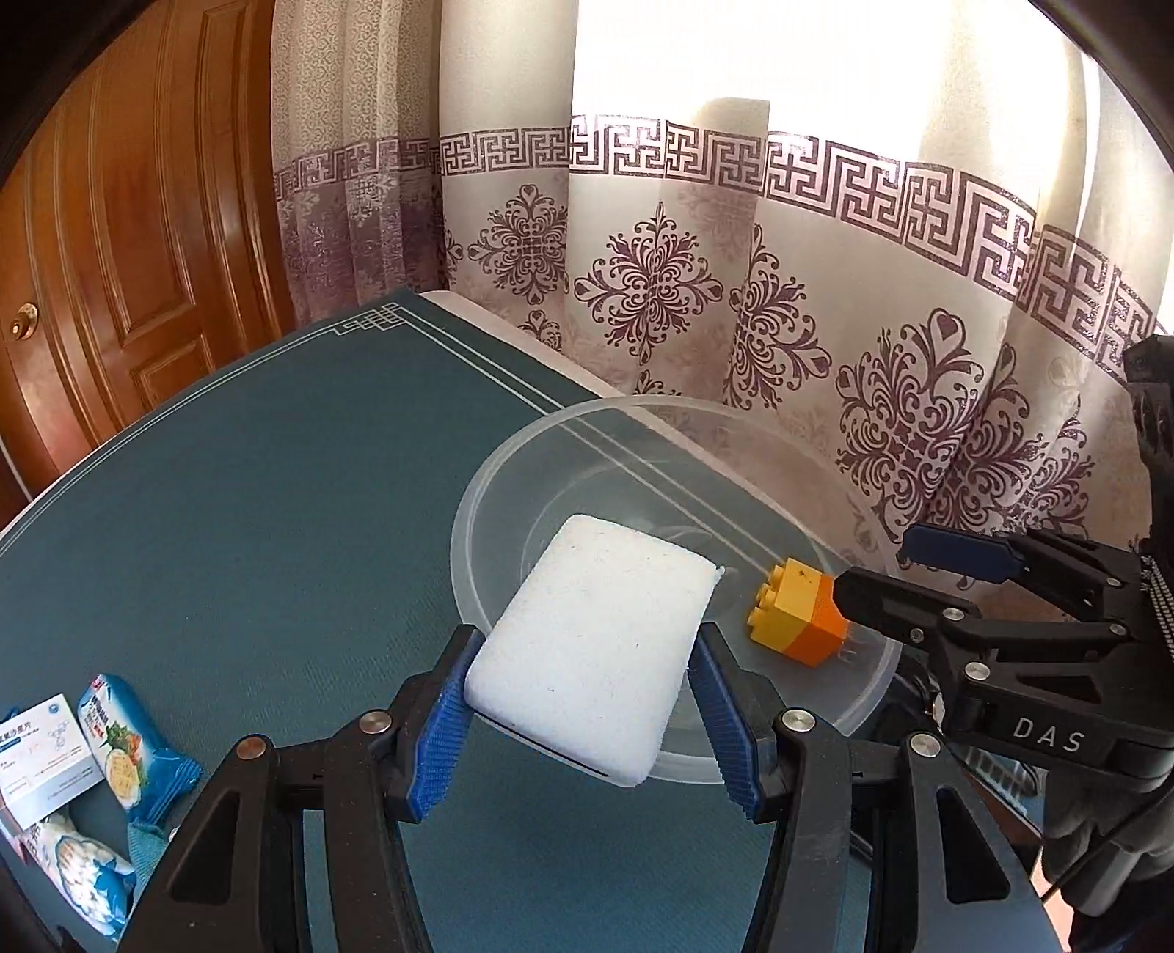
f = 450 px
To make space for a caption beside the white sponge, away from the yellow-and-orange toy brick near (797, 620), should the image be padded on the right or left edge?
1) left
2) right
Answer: 1
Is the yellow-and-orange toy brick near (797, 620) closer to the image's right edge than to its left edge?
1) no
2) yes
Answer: 2
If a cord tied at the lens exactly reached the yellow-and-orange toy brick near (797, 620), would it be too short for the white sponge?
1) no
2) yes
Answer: 1
